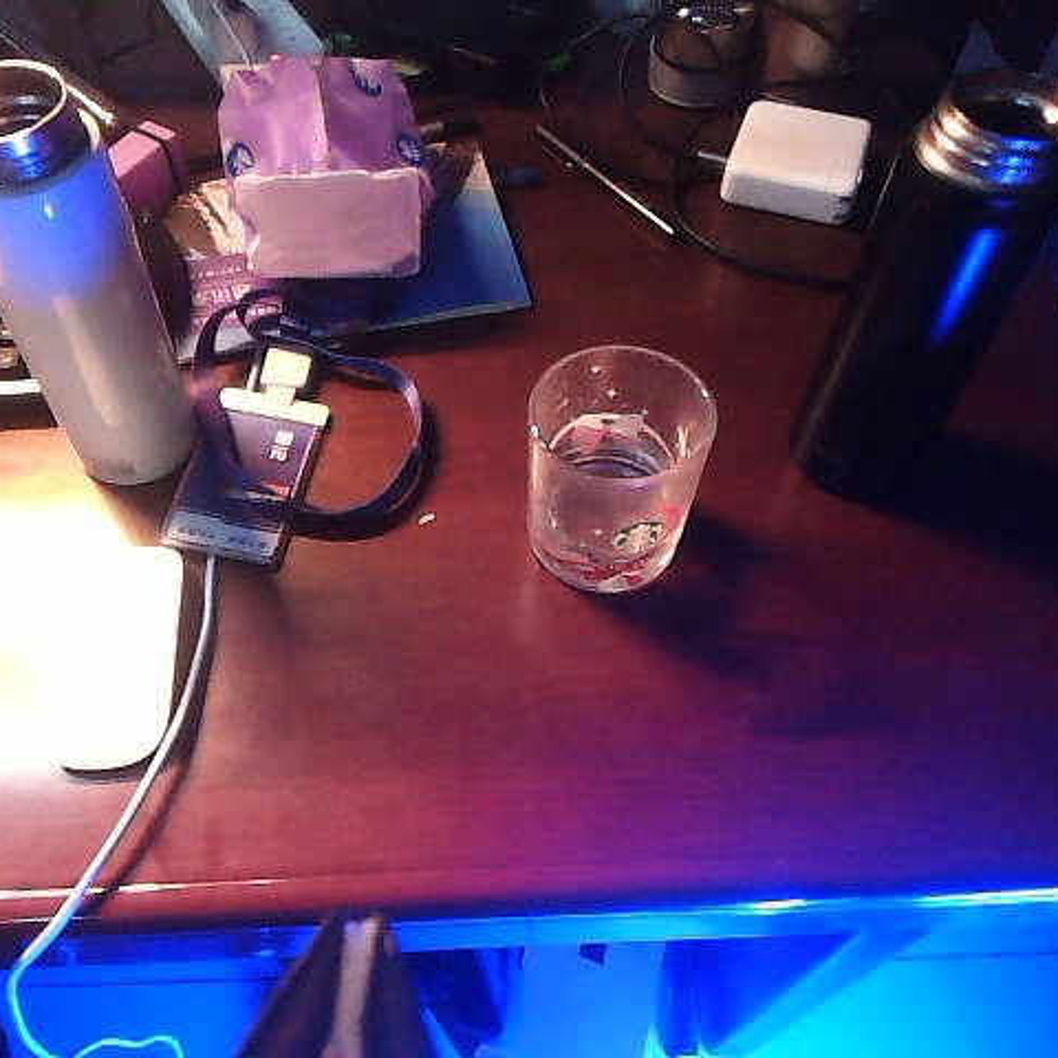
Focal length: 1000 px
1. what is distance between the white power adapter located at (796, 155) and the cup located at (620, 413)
27.6 cm
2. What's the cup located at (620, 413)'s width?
7.1 cm
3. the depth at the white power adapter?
61.9 cm
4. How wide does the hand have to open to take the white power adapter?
7.7 cm
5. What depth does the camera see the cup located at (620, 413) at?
45.6 cm
